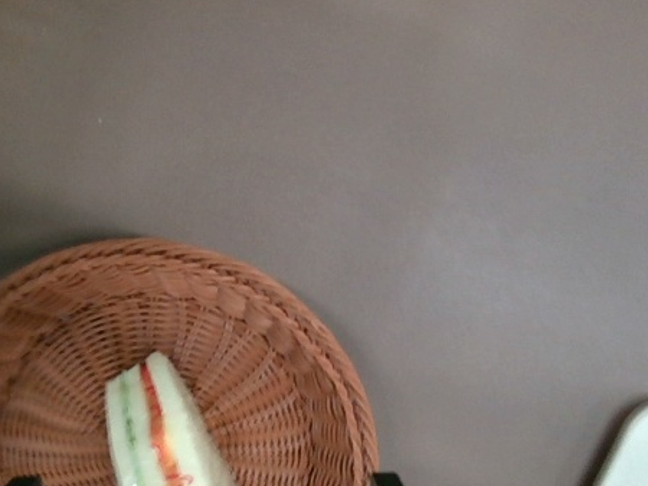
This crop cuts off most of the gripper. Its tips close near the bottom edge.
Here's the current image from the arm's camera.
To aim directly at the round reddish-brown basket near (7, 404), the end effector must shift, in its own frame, down.
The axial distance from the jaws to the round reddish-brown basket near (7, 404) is 0.208 m.
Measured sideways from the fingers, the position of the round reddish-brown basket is 0.173 m to the left.
